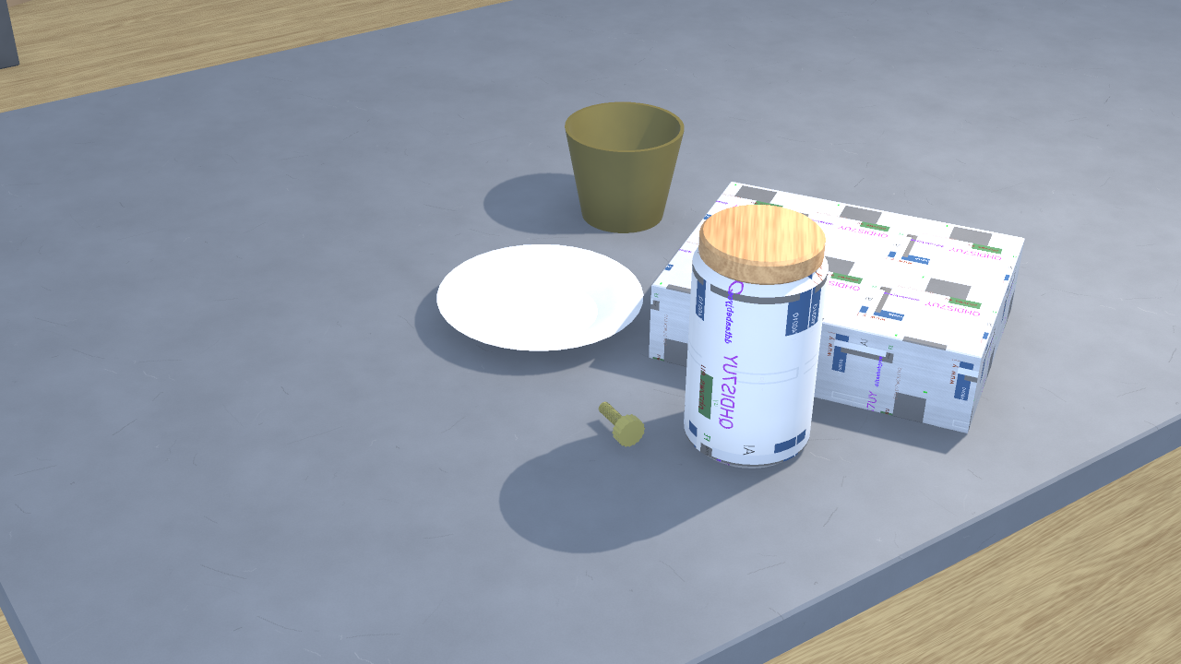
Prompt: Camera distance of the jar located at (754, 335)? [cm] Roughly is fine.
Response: 84 cm

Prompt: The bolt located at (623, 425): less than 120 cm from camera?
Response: Yep

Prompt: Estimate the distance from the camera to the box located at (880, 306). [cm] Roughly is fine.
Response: 95 cm

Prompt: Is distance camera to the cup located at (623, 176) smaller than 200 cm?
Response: Yep

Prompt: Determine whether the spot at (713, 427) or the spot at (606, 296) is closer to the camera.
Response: The spot at (713, 427)

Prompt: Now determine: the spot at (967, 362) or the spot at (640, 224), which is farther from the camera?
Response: The spot at (640, 224)

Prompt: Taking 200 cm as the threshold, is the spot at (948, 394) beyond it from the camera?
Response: Nope

